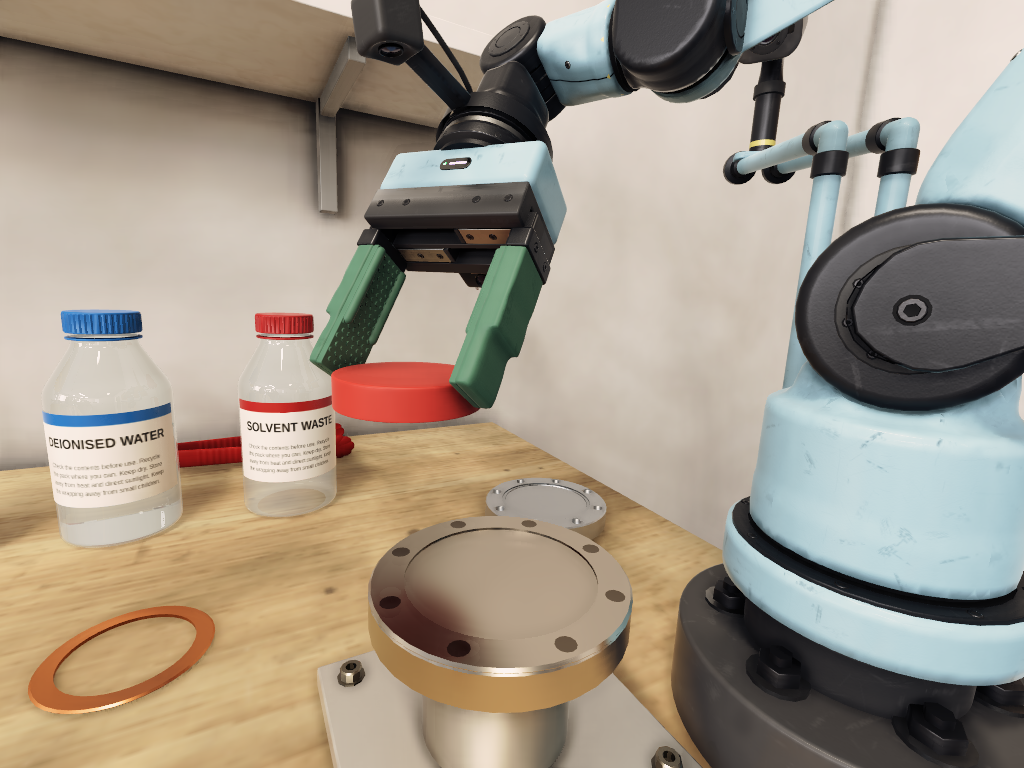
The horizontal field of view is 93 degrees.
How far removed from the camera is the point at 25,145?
49.5 cm

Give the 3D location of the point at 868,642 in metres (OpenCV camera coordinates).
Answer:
(0.135, 0.098, 0.185)

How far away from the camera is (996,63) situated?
0.945 meters

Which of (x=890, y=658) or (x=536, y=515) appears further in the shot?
(x=536, y=515)

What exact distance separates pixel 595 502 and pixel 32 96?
690 millimetres

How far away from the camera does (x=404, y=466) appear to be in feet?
1.916

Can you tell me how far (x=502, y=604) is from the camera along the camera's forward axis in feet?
0.647

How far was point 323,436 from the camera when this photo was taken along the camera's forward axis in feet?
1.478

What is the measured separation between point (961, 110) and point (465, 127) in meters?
1.263

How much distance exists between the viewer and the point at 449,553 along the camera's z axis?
233 mm

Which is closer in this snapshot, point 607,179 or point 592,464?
point 607,179

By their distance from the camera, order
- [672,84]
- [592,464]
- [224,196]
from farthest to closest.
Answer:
[592,464], [224,196], [672,84]

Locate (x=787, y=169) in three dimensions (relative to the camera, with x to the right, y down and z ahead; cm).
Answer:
(31.0, -24.1, 55.0)

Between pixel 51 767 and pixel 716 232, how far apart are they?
1.097 metres

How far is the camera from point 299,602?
32.7 centimetres

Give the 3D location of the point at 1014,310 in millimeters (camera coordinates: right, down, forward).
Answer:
(164, -24, 160)

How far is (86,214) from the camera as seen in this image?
0.526 m

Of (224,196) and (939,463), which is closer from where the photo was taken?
(939,463)

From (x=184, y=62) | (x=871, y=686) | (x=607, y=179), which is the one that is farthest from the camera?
(x=607, y=179)

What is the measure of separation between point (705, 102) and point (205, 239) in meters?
0.873

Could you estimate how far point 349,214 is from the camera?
65.2 centimetres

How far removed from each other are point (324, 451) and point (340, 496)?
65mm

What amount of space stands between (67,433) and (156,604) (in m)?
0.148
